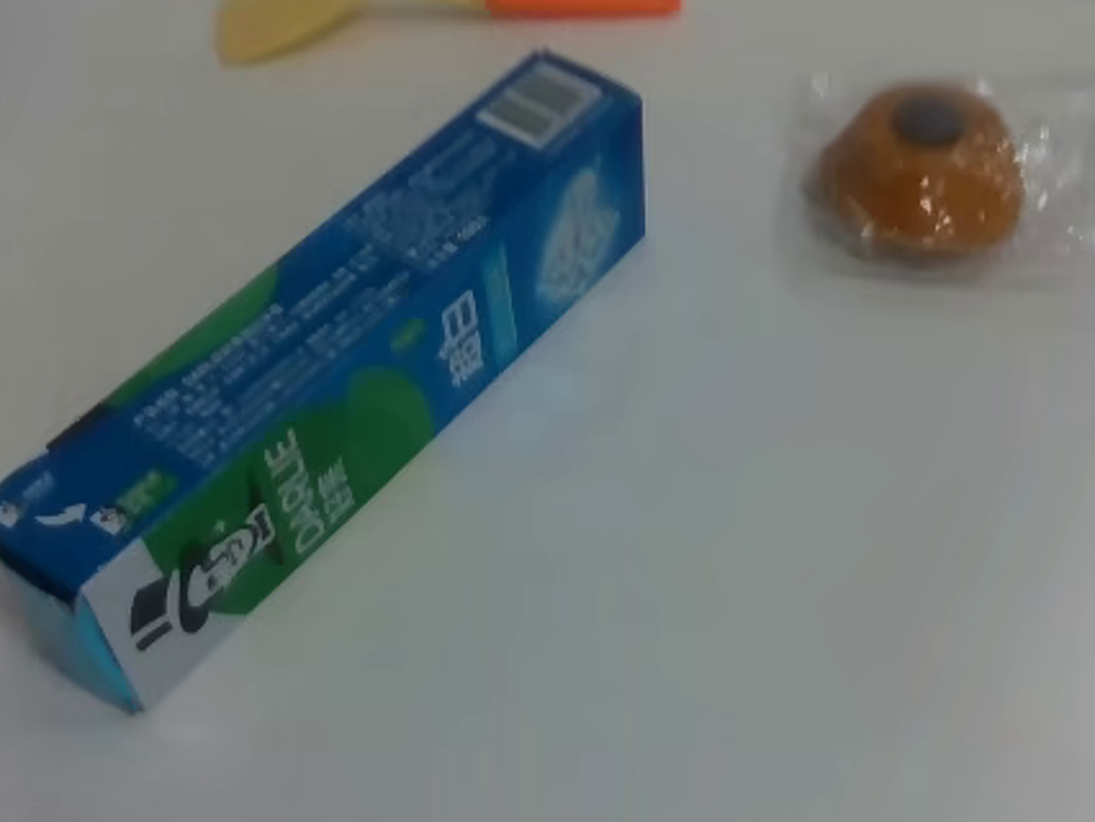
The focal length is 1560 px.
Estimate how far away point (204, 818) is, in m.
0.41
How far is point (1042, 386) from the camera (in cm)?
52.1
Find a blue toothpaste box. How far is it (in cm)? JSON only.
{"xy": [330, 366], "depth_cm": 43.0}
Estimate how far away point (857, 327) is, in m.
0.53
